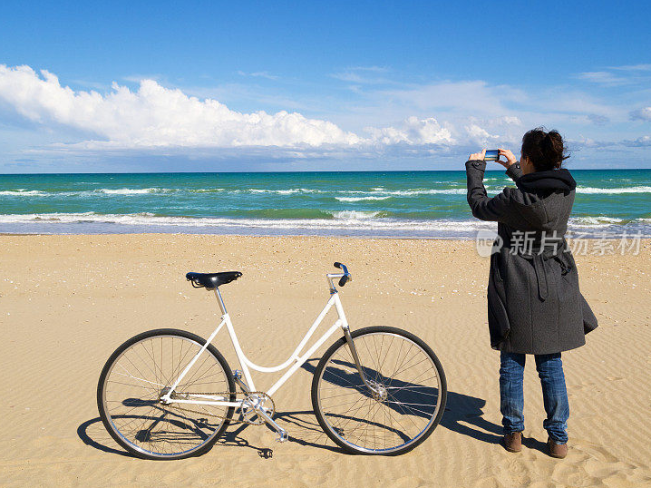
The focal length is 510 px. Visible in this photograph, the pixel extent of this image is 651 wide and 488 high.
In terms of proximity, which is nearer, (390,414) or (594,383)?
(390,414)

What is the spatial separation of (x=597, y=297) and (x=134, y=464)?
800 centimetres

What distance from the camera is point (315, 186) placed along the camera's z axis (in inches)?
2377

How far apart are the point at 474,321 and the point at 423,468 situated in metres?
4.13

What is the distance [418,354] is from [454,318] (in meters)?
4.08

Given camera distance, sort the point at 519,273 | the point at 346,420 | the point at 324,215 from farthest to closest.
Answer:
the point at 324,215 → the point at 346,420 → the point at 519,273

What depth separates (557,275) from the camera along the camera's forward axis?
3.15m

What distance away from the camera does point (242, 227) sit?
24.2 metres

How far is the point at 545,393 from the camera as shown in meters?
3.35

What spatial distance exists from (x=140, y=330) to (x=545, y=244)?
5.36 m

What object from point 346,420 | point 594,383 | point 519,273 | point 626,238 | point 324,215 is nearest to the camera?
point 519,273

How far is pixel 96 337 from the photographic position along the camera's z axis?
20.6 ft

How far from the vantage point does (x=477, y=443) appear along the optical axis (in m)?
3.65

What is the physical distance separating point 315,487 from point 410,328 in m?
3.98

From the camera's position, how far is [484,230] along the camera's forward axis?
21.8 m

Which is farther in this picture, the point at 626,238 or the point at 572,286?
the point at 626,238

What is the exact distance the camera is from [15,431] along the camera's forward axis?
3.83 meters

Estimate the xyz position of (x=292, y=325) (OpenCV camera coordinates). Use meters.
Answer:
(-0.46, 1.11, 6.93)

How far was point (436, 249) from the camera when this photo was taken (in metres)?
15.0

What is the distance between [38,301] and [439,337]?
6389 millimetres

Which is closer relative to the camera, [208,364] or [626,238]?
[208,364]

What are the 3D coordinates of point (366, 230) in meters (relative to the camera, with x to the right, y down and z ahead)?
(1.82, -0.58, 22.50)

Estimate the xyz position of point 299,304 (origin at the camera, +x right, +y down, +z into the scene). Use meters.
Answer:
(-0.42, 0.98, 8.22)
